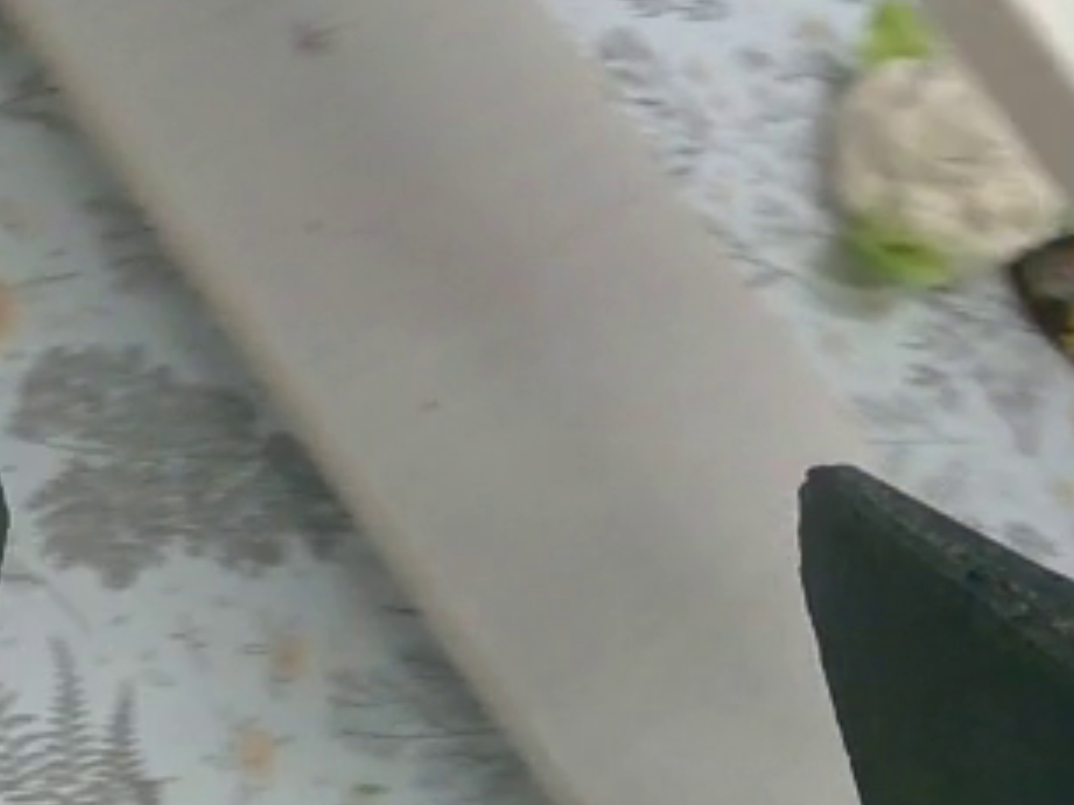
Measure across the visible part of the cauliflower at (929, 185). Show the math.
Actual span ~ 11.1 cm
Edge pixels: (852, 86), (992, 265)
Apparent span = sqrt((992 - 852)**2 + (265 - 86)**2) = 227 px
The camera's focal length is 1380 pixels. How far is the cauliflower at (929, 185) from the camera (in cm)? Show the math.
Distance = focal length * actual span / apparent span = 1380 * 11.1 / 227 = 67.5 cm
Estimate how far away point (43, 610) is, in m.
0.461
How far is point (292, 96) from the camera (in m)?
0.500
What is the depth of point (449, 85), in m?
0.532
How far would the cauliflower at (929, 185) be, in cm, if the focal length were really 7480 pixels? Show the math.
Distance = focal length * actual span / apparent span = 7480 * 11.1 / 227 = 365.8 cm
